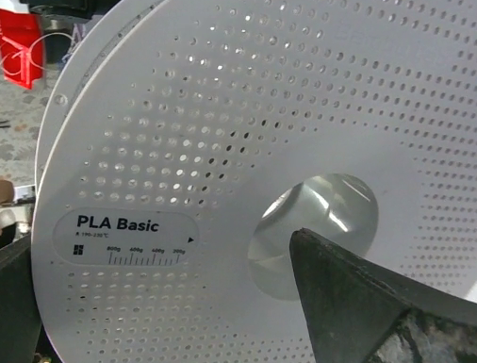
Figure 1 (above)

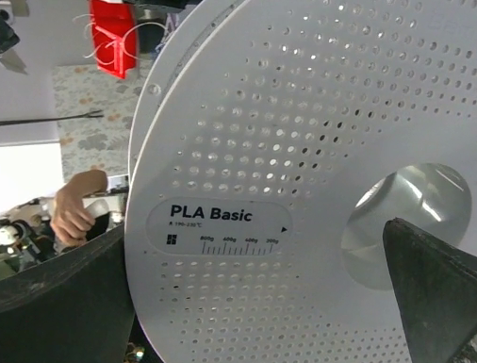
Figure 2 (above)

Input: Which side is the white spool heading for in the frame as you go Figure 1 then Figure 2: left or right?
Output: right
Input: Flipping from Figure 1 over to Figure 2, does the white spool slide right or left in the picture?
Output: right
